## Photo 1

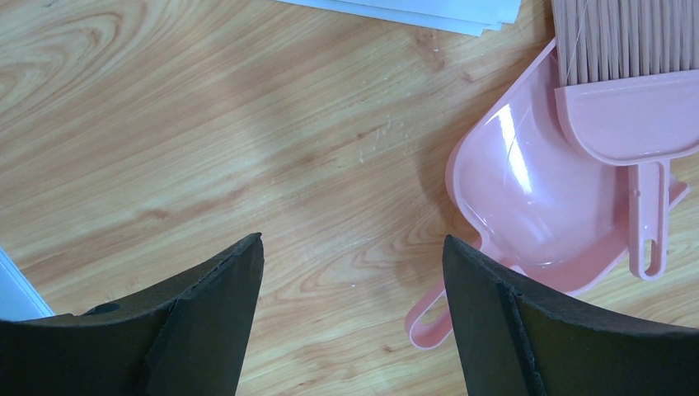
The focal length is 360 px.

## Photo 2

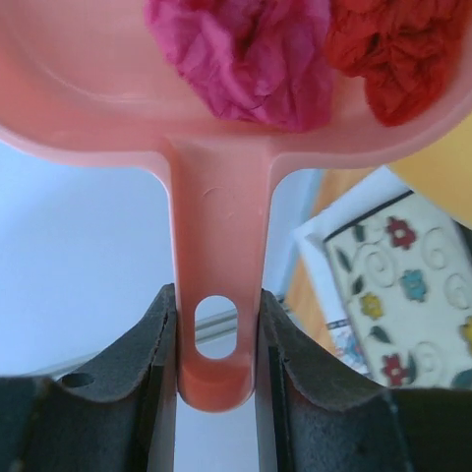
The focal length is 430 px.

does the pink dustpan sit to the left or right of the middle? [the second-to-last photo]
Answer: Right.
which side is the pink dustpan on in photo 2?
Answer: Left.
